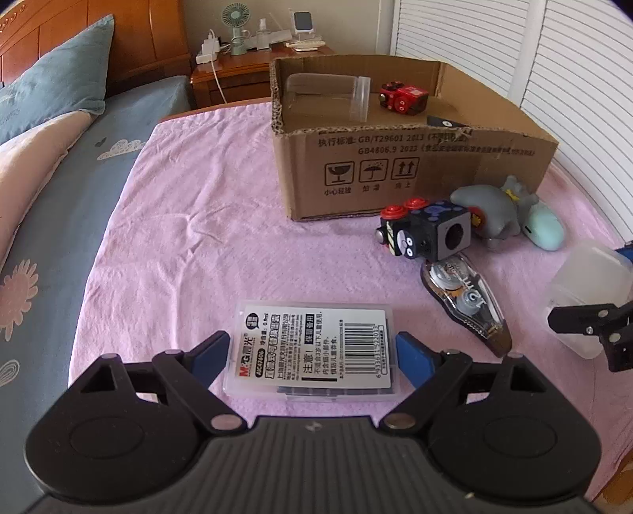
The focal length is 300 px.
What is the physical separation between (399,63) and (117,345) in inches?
18.14

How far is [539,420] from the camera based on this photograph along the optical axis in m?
0.05

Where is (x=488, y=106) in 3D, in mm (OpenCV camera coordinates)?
(210, -190, 268)

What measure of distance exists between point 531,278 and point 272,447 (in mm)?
231

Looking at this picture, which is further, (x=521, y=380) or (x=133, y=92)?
(x=133, y=92)

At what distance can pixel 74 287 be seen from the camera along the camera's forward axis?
29.0 centimetres

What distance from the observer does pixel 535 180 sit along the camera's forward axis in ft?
0.70

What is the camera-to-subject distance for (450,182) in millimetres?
210

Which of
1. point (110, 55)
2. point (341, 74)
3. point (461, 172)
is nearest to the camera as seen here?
point (461, 172)

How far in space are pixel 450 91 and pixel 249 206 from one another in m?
0.34

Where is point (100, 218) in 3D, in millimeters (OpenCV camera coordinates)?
(-327, -72, 365)

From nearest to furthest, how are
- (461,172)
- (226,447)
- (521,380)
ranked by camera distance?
(226,447) → (521,380) → (461,172)

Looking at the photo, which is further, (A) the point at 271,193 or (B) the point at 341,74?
(B) the point at 341,74

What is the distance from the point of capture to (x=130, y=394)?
0.06m

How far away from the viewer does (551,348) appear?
0.501 ft

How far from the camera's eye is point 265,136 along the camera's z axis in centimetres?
31.0

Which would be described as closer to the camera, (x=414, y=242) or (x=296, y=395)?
(x=296, y=395)

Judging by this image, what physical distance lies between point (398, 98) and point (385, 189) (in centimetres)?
18.1

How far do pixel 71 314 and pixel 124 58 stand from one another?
3.184 feet

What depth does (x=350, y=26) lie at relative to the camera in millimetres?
954

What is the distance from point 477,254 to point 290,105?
10.22 inches

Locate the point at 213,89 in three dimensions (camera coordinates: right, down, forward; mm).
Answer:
(-299, -532, 740)

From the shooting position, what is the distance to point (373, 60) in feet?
1.08
